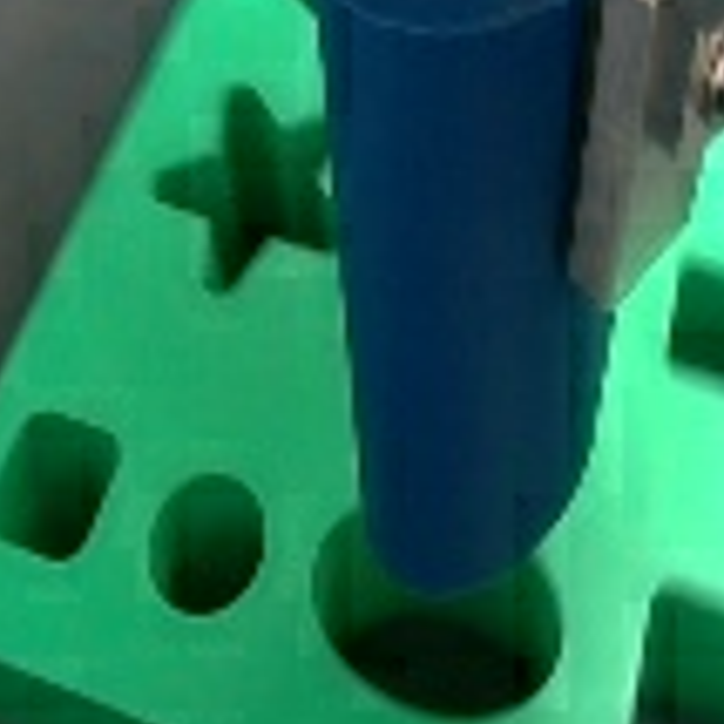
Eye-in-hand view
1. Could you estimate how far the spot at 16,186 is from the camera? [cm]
33.8 centimetres
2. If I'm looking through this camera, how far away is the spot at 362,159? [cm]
13.1 centimetres
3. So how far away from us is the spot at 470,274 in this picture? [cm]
13.5 centimetres
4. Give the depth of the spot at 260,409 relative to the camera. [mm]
262 millimetres
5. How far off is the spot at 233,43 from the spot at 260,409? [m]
0.098 metres
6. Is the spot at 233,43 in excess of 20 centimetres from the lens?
Yes
